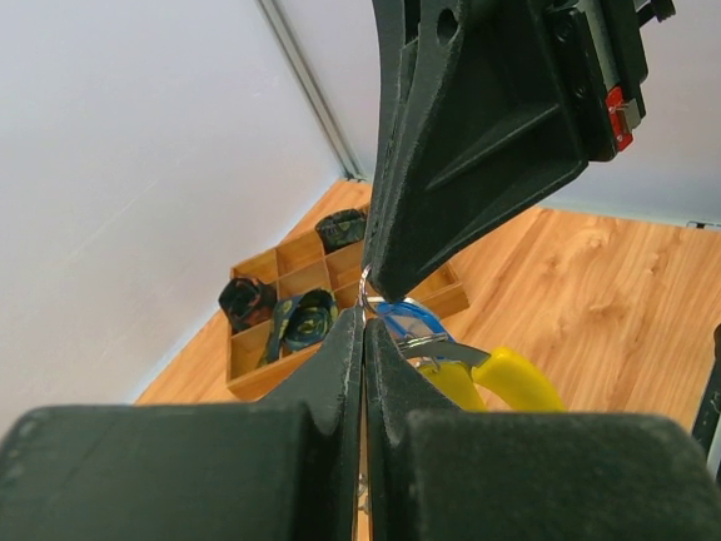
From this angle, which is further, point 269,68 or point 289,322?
point 269,68

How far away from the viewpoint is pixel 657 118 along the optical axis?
595 millimetres

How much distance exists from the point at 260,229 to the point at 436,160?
81.2 cm

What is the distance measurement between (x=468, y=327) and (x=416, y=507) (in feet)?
2.040

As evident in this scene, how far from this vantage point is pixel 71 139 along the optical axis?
0.670 m

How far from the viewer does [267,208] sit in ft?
3.050

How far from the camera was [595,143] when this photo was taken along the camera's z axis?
154 mm

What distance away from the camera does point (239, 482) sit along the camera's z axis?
0.032m

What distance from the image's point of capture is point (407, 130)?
0.475 ft

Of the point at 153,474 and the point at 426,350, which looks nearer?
the point at 153,474

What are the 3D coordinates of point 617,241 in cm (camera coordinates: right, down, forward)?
(33.9, -3.9, 63.6)

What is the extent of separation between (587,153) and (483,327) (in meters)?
0.489

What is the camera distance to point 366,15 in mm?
742

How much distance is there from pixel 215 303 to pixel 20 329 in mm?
300

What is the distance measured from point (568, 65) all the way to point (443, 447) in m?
0.142

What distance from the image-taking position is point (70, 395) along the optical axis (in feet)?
2.418

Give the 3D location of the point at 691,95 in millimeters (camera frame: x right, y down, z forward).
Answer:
(385, -203, 554)

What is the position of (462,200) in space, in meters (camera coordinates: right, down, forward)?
(0.033, -0.022, 0.157)

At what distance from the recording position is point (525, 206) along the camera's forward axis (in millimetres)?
160

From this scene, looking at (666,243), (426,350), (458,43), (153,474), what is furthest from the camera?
(666,243)

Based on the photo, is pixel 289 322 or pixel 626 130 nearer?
pixel 626 130

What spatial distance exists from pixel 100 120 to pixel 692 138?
78.8 cm

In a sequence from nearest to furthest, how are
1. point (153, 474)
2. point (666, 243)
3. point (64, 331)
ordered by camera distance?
point (153, 474)
point (666, 243)
point (64, 331)
